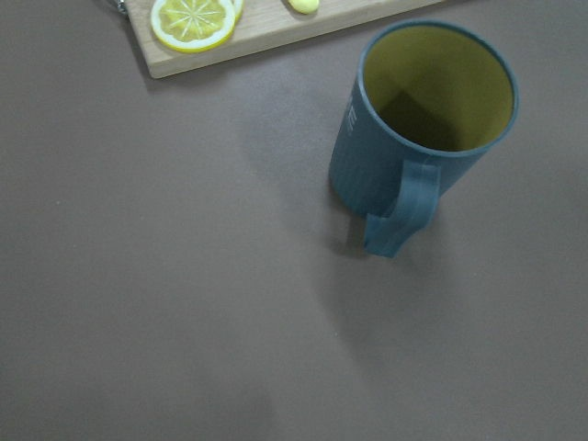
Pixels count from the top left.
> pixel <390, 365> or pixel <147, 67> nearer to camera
Pixel <390, 365>.
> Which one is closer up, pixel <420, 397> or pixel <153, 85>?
Pixel <420, 397> sits closer.
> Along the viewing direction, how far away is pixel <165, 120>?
Maybe 30.1cm.
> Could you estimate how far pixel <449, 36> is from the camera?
Its depth is about 22.9cm.
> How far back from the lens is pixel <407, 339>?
It's 26.0cm away.
